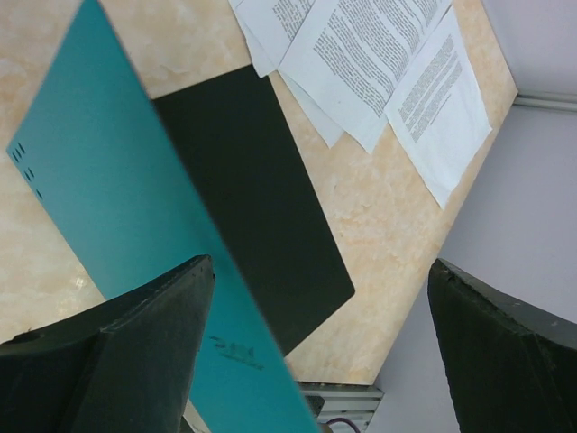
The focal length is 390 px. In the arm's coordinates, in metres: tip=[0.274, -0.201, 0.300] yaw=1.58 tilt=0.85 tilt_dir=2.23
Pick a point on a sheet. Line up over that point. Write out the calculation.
Sheet: at (359, 41)
Spot straight below the gripper: (99, 146)
Offset right in the picture ~ 0.325 m
Offset up in the picture ~ 0.093 m
Picture right, in the arm's axes = (cos(yaw), sin(yaw)) = (cos(1.58), sin(1.58)) = (-0.009, 1.000)
Picture up, in the arm's axes = (-sin(yaw), cos(yaw)) = (-1.000, -0.009)
Move = offset right * picture right + offset up * picture up = 0.325 * (-0.009, 1.000) + 0.093 * (-1.000, -0.009) = (-0.096, 0.324) m
New position = tip + move = (0.274, -0.201) + (-0.096, 0.324) = (0.178, 0.123) m
Length of the move = sqrt((-0.096)**2 + 0.324**2) = 0.338 m
Lined up before moving (within 0.02 m)? 0.338 >= 0.02, so no
